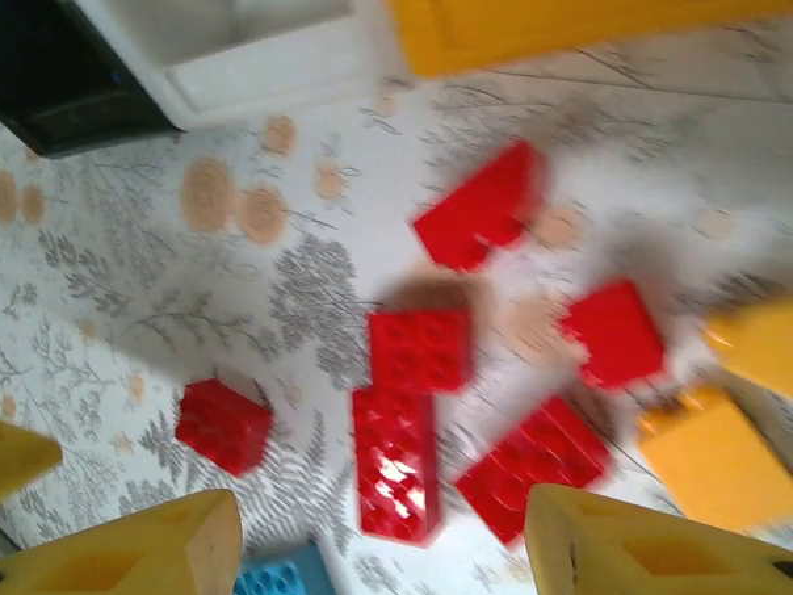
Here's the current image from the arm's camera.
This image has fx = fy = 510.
[request] If a caption for this image read 'the blue lego at pixel (286, 590) is on the right, the yellow brick at pixel (750, 340) is on the left', would the caption contain an error?
[reply] yes
[request] If you subtract the horizontal image position of the red lego at pixel (552, 449) from that of the blue lego at pixel (286, 590), measured from the left edge, is the result positive?
[reply] no
[request] Would swinging the camera left bring the red lego at pixel (552, 449) closer to the middle of the image?
[reply] no
[request] Which side of the gripper, from the camera's view, would a correct description put the yellow brick at pixel (750, 340) on, left or right?
[reply] right
[request] Were both items moved onto the same ray from the camera without changing their distances, which would be the occluded one, the blue lego at pixel (286, 590) or the yellow brick at pixel (750, 340)?
[reply] the blue lego
[request] If the yellow brick at pixel (750, 340) and the blue lego at pixel (286, 590) swapped places, would the yellow brick at pixel (750, 340) look smaller to the camera afterward?
[reply] yes
